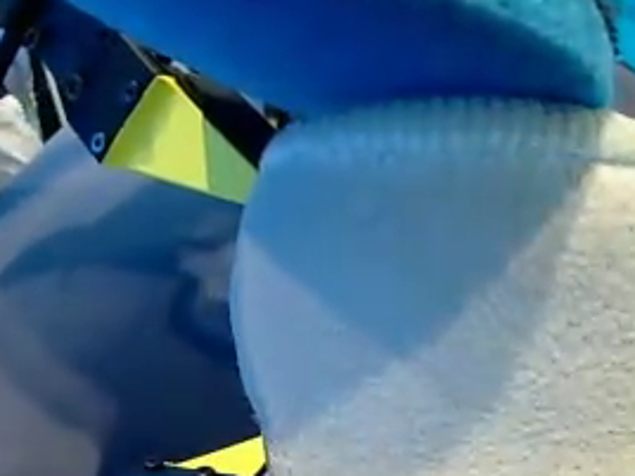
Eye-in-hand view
Q: Find the depth of the surface at (430, 209).
A: 6 cm B: 4 cm
A: A: 6 cm
Q: Find the depth of the surface at (584, 358).
A: 43 cm B: 21 cm C: 11 cm D: 5 cm
A: D: 5 cm
Q: Find the depth of the shoe at (463, 358).
A: 6 cm B: 10 cm
A: A: 6 cm
Q: Find the depth of the surface at (328, 238).
A: 2 cm B: 11 cm C: 3 cm D: 6 cm
A: D: 6 cm
Q: Find the depth of the surface at (539, 169).
A: 9 cm B: 17 cm C: 5 cm
A: C: 5 cm
